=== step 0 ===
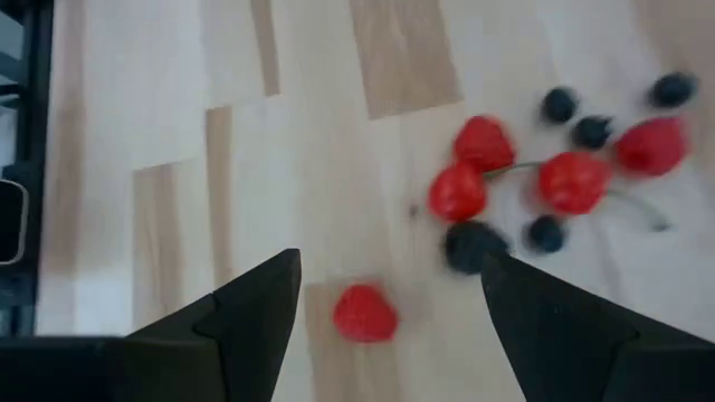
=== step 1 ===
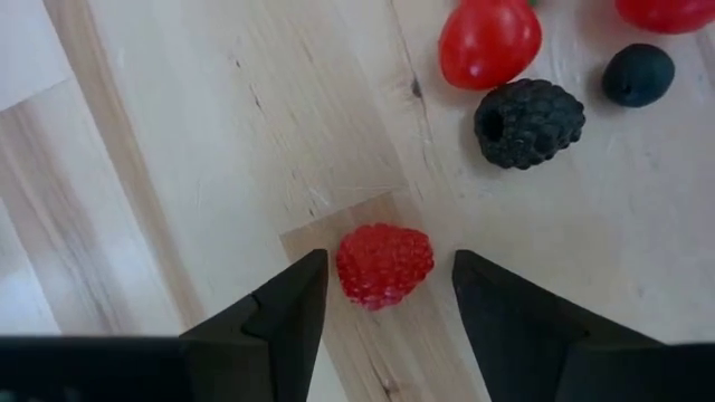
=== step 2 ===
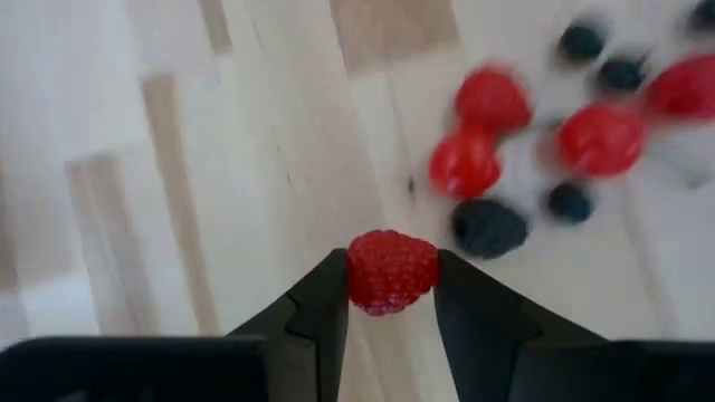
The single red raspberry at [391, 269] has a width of 2.4 cm.
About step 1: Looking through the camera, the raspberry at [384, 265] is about 8.9 cm away.
